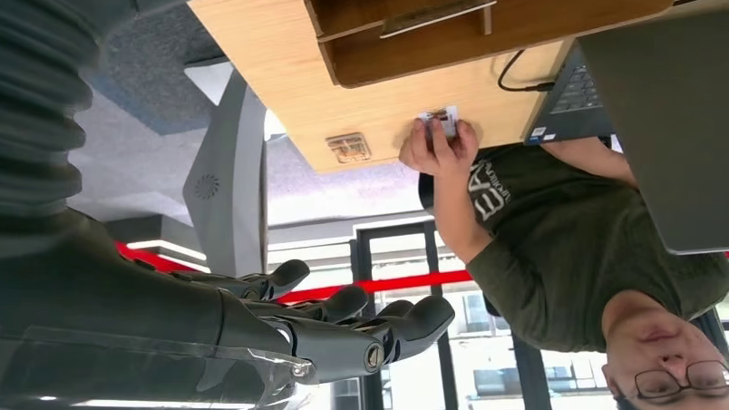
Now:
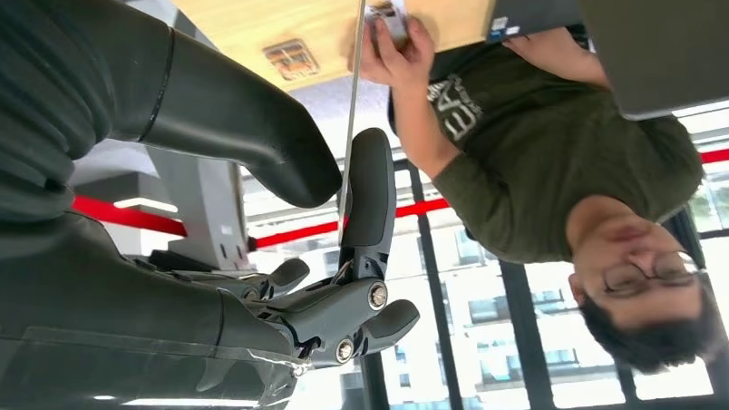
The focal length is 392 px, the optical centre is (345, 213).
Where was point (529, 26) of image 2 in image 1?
[565, 135]
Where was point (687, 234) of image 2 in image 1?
[710, 323]
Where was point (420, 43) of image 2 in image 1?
[467, 142]
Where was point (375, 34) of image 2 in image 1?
[430, 134]
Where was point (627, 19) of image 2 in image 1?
[667, 166]
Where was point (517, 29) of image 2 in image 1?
[553, 136]
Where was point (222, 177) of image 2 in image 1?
[251, 229]
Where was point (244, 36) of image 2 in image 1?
[312, 128]
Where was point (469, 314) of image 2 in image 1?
[474, 384]
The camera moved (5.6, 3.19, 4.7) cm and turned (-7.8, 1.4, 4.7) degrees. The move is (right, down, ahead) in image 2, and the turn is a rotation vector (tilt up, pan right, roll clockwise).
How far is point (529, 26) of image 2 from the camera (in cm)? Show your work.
Same point in image 1: (565, 135)
Lens distortion: small
Without the rotation = (565, 135) rotated by (7.8, -1.4, -4.7) degrees = (552, 61)
Parallax in y = 61 − 26 = 35 px
Pixels from centre = 61 − 213 = -152 px
Depth = (focal length × move down − pixels from centre × move ahead) / parallax = (392 × 3.19 − (-152) × 4.7) / 35 = (1250.48 − (-714.4)) / 35 = 1964.88 / 35 = 56.1 cm
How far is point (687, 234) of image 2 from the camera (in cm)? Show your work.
Same point in image 1: (710, 323)
Lens distortion: small
Without the rotation = (710, 323) rotated by (7.8, -1.4, -4.7) degrees = (690, 237)
Parallax in x = 690 − 687 = 3 px, too small to triangulate
Depth by eye ≈ 277.8 cm
